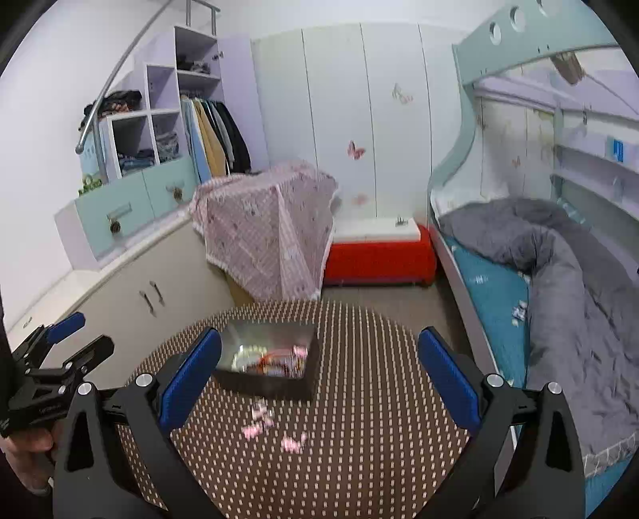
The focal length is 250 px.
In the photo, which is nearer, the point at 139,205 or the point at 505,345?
the point at 505,345

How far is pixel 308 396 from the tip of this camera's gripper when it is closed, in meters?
0.21

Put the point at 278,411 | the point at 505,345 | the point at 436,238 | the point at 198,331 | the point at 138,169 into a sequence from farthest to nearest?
1. the point at 436,238
2. the point at 138,169
3. the point at 505,345
4. the point at 198,331
5. the point at 278,411

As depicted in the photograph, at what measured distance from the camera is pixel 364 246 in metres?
1.48

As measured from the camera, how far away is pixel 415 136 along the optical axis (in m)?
1.39

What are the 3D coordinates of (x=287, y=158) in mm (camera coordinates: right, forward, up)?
(-216, 1630, 720)

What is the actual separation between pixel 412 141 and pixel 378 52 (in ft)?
2.17

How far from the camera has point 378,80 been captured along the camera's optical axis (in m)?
1.25

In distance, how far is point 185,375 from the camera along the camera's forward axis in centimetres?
7.2

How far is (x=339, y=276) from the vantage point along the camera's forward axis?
160.7 cm

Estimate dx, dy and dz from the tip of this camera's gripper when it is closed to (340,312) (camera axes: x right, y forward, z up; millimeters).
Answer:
(39, 318, -58)

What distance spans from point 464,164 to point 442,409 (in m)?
1.64

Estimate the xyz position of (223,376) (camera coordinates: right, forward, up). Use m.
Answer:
(-0.129, 0.291, -0.157)

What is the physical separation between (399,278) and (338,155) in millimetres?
910

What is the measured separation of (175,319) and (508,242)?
1.55 m

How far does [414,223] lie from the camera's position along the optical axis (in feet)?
5.07

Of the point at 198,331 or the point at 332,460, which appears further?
the point at 198,331

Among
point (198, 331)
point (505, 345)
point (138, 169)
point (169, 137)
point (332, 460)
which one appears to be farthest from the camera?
point (169, 137)

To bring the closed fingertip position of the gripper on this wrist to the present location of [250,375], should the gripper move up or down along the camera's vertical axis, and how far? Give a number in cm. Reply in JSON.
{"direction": "down", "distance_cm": 10.5}

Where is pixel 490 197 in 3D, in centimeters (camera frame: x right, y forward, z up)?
(120.3, 138.2, 44.1)

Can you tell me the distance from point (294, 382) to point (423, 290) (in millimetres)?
1477

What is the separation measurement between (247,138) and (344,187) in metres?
0.76

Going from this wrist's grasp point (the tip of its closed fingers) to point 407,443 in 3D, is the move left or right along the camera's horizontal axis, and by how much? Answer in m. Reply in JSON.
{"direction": "right", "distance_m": 0.104}

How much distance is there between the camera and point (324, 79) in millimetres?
1305

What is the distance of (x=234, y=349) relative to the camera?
14.54 inches

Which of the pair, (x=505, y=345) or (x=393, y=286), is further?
(x=393, y=286)

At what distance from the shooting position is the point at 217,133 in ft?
4.07
